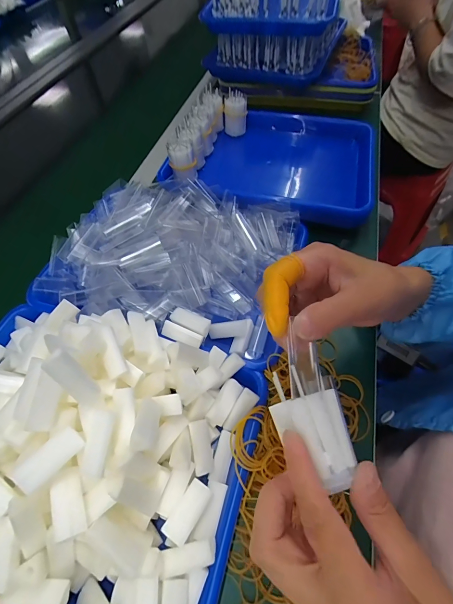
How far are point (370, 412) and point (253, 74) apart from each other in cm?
70.4

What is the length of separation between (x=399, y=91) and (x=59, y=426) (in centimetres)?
118.8

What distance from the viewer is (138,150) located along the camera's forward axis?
1126 mm

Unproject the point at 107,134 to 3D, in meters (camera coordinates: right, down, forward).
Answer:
(-0.453, -0.638, 1.160)

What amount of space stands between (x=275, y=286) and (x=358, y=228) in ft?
1.031

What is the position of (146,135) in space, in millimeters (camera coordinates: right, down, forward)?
(-276, -578, 1057)

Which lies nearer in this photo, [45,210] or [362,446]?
[362,446]

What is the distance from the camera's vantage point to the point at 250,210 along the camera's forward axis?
1.481 ft

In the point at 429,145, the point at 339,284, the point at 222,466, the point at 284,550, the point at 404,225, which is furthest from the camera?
the point at 404,225

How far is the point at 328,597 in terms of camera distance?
0.143 m

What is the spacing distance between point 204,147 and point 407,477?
546 millimetres

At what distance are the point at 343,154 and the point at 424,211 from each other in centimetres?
73.4

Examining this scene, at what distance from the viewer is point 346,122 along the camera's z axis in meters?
0.569

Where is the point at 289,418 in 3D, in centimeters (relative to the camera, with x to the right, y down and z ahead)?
(3.8, 7.0, 18.4)

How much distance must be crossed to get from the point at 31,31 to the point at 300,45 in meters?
1.379

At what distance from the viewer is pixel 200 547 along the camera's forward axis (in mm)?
241

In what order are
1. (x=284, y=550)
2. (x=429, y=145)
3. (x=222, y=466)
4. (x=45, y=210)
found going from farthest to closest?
(x=45, y=210)
(x=429, y=145)
(x=222, y=466)
(x=284, y=550)

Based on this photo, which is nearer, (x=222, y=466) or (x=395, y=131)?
(x=222, y=466)

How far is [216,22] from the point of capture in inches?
24.31

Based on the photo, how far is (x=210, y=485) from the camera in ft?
0.906

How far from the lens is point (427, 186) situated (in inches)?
41.13

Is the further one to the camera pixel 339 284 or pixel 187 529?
pixel 187 529

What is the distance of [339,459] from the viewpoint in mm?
180
